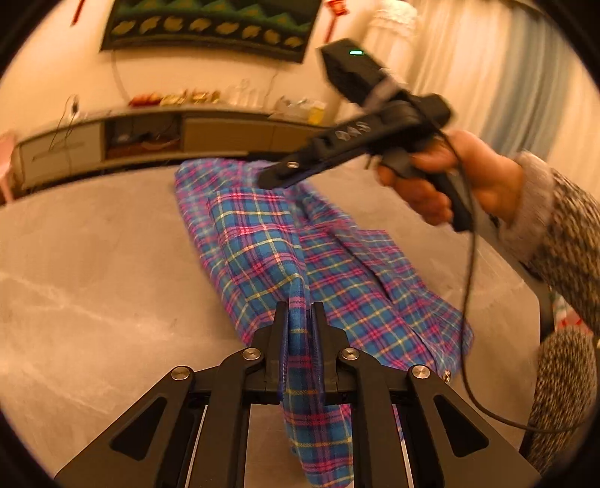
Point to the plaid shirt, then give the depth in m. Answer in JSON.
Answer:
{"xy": [270, 262], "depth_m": 0.167}

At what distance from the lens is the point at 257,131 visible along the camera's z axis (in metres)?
1.379

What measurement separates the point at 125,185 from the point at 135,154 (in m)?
1.071

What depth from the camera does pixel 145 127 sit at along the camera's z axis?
107.1 cm

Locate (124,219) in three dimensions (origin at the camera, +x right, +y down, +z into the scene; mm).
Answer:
(-233, -39, 246)

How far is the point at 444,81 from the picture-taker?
126.1cm

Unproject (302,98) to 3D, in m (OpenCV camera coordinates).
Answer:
(0.042, -1.295, 1.698)

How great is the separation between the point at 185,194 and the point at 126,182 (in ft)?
0.473

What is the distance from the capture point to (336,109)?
1924 millimetres

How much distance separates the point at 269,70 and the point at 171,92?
0.760 meters

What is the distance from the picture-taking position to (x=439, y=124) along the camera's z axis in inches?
5.59

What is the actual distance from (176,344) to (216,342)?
34 mm

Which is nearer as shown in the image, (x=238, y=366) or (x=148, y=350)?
(x=238, y=366)

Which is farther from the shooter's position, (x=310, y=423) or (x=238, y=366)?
(x=310, y=423)

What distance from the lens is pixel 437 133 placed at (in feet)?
0.460

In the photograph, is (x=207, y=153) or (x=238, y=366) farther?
(x=207, y=153)

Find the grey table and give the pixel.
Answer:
(82, 262)

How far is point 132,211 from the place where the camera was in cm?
26.2

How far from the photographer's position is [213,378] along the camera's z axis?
0.070 metres
